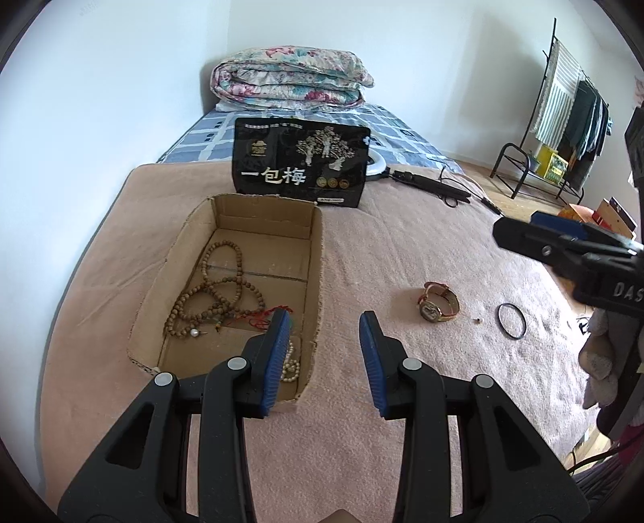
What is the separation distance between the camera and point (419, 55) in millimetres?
1181

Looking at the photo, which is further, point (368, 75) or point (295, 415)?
point (368, 75)

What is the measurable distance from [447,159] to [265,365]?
3.156 feet

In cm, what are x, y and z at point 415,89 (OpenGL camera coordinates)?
(64.5, 115.5, -137.3)

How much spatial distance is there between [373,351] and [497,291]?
0.388 m

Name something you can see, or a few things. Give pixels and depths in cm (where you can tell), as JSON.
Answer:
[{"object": "wristwatch", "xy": [438, 302]}, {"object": "cardboard box", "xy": [318, 258], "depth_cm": 28.6}, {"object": "pink blanket", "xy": [403, 250], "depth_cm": 39.1}]

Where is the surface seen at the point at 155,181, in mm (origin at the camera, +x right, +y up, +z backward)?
(-369, 160, -440)

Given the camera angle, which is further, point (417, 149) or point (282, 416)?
point (417, 149)

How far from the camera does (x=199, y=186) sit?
1.477 feet

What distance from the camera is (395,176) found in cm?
56.0

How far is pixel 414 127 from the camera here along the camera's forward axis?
5.231 feet

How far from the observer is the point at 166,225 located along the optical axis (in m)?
0.359

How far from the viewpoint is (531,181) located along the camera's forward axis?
180.3 cm

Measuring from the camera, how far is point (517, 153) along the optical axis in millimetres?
1519

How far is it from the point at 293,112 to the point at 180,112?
50.3cm

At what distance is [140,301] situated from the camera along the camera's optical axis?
25.6 centimetres

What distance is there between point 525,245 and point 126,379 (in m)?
0.369

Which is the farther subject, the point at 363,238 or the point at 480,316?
the point at 363,238
